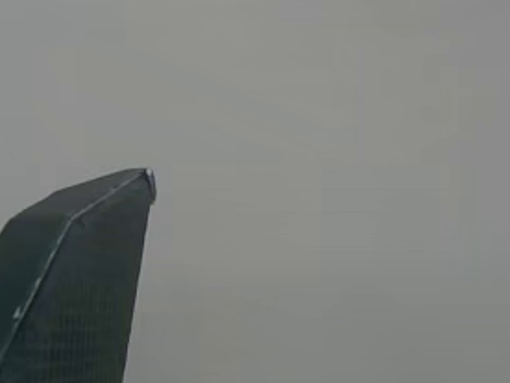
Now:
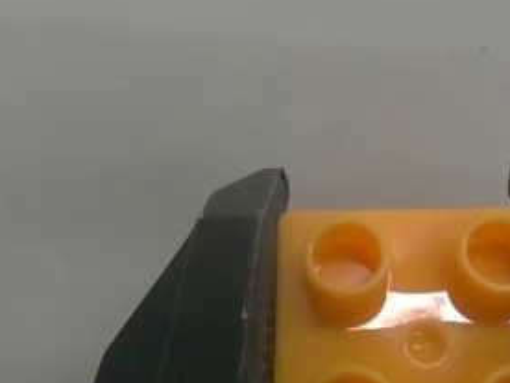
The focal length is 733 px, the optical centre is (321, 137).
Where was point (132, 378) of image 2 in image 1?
on the gripper
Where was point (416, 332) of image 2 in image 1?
out of view
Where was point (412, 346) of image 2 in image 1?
out of view
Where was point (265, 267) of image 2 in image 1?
on the gripper
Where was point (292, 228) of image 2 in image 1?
moved
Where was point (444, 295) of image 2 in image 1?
out of view
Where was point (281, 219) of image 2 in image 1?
moved
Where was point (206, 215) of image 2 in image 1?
on the gripper
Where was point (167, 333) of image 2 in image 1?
on the gripper
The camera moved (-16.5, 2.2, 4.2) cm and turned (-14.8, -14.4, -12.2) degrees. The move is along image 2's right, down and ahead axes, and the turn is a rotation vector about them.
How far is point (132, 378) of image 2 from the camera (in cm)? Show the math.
Match in image 1: it moves with the camera, so can't triangulate
Depth by eye ≈ 6.1 cm
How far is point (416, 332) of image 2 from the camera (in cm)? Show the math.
Match in image 1: out of view, so can't triangulate
Depth by eye ≈ 7.6 cm
